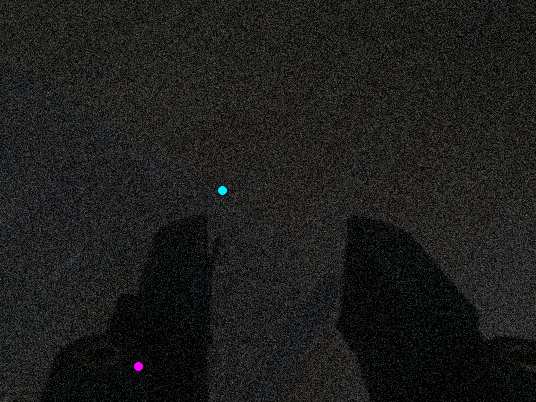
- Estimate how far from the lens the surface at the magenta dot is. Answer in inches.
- It's roughly 2.6 inches from the lens.
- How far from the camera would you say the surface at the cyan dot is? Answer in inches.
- The depth is 8.1 inches.
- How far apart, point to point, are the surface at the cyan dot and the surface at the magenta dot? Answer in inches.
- They're about 5.7 inches apart.
